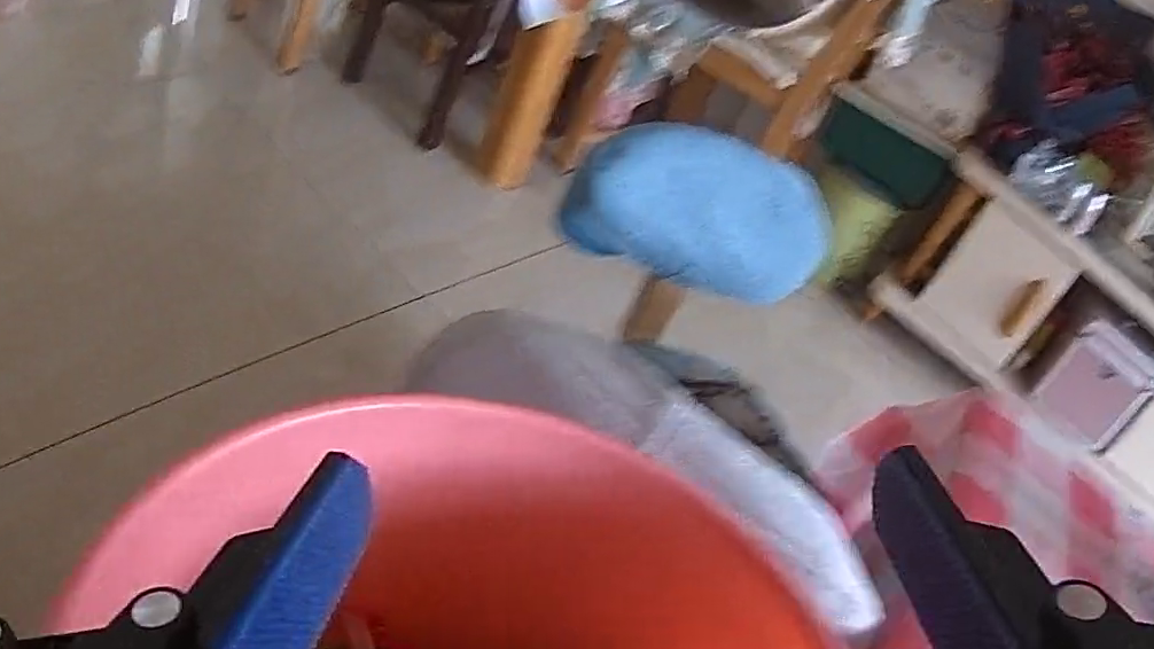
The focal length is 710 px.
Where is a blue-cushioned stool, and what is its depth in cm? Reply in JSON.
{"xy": [702, 208], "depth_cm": 59.3}
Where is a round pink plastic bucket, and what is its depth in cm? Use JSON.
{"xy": [537, 560], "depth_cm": 22.5}
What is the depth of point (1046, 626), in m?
0.064
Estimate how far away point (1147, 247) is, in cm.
119.6
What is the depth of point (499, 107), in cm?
130.3
